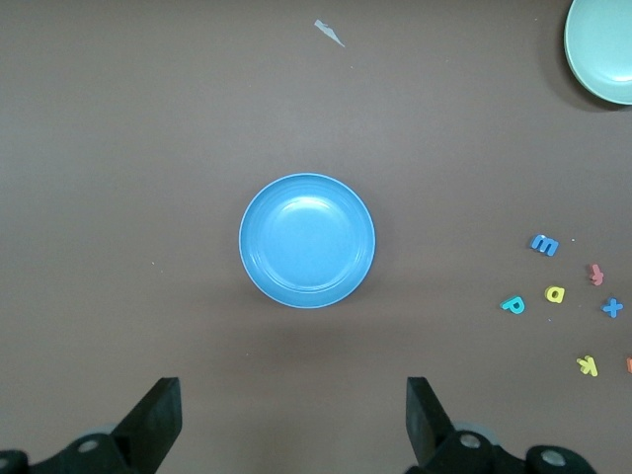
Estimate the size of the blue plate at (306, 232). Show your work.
True size ≈ 19.7 cm
Edges: (239, 240), (374, 240)
Size in the image = 374 − 239 = 135 px
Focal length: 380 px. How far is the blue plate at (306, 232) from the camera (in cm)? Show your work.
Depth = focal length × true size / size in the image = 380 × 19.7 / 135 = 55.5 cm
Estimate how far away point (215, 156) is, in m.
0.57
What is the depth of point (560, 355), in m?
0.60
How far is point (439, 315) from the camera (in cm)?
59.3
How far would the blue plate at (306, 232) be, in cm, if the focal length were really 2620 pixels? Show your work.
Depth = focal length × true size / size in the image = 2620 × 19.7 / 135 = 382.3 cm
